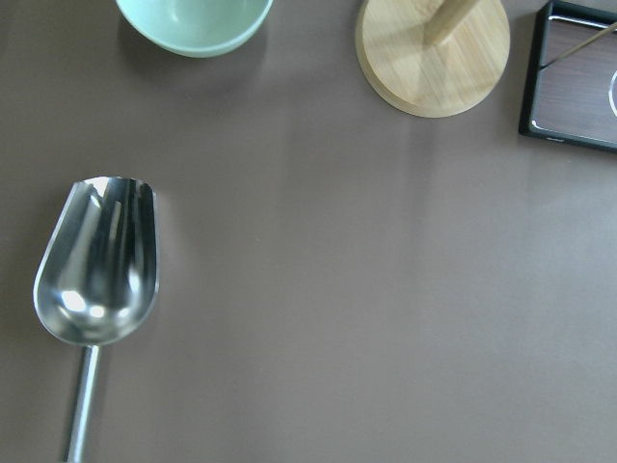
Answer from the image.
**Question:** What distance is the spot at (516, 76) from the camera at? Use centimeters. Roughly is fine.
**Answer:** 43cm

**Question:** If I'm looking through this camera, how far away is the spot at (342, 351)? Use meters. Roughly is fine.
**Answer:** 0.41m

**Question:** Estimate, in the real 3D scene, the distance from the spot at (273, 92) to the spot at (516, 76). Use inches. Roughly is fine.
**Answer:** 9in

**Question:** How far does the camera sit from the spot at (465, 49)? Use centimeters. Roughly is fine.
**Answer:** 41cm

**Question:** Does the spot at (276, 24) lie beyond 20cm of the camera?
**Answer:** Yes

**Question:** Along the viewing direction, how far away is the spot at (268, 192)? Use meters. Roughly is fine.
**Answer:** 0.41m

